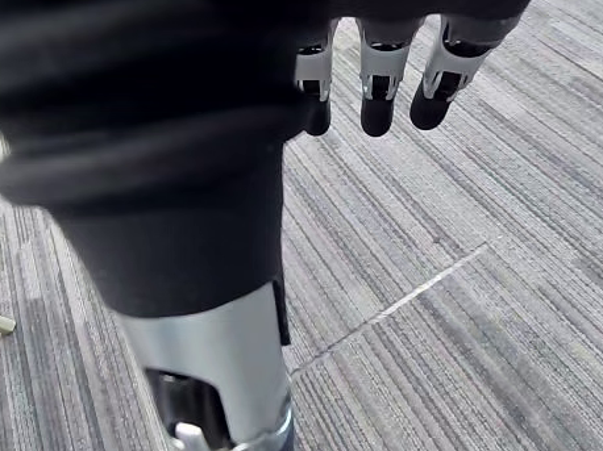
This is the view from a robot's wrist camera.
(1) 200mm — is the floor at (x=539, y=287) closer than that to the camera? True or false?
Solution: false
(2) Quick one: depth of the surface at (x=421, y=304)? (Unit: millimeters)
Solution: About 531mm.
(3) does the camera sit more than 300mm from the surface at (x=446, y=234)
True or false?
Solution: true
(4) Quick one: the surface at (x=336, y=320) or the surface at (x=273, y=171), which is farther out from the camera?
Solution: The surface at (x=336, y=320), it's more distant.
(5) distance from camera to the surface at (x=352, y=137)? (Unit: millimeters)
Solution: The camera is 704mm from the surface at (x=352, y=137).
